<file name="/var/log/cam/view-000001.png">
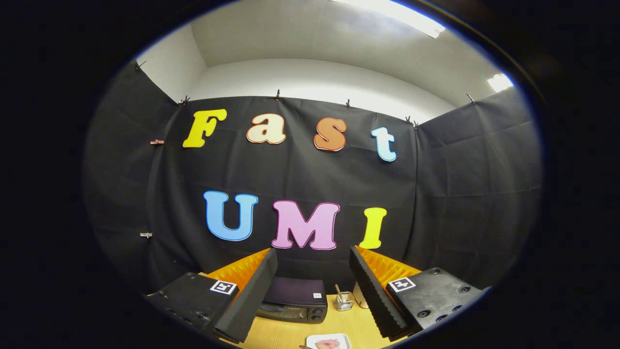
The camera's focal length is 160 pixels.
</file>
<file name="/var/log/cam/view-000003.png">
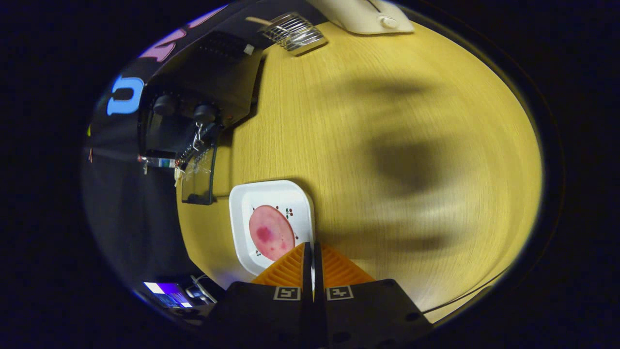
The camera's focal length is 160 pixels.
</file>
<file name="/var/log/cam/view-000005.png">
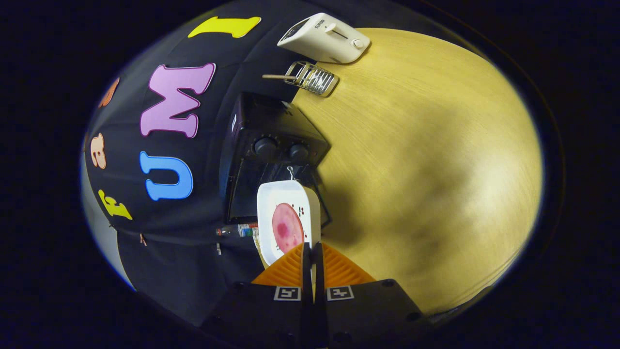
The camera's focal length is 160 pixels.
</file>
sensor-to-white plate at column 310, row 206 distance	14.5 centimeters
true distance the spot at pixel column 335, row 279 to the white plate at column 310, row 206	8.1 centimeters
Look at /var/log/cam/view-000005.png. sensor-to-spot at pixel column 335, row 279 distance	7.9 centimeters
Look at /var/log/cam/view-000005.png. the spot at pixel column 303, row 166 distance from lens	30.1 centimeters
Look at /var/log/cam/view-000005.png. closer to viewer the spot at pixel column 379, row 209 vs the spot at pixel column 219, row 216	The spot at pixel column 379, row 209
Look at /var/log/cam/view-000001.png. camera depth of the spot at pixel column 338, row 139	87.5 centimeters
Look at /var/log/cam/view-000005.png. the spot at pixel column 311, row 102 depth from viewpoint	33.9 centimeters
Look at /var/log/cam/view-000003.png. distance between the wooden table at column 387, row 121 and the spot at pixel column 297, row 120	10.6 centimeters
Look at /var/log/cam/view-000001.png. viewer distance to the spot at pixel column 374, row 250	78.1 centimeters
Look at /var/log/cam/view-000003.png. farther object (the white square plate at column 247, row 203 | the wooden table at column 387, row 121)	The white square plate
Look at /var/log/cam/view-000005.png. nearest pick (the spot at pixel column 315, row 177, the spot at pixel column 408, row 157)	The spot at pixel column 408, row 157
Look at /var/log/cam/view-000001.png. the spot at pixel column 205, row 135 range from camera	75.0 centimeters
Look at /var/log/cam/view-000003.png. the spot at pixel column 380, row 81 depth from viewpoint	12.9 centimeters
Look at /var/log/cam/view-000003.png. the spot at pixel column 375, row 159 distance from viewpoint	13.9 centimeters
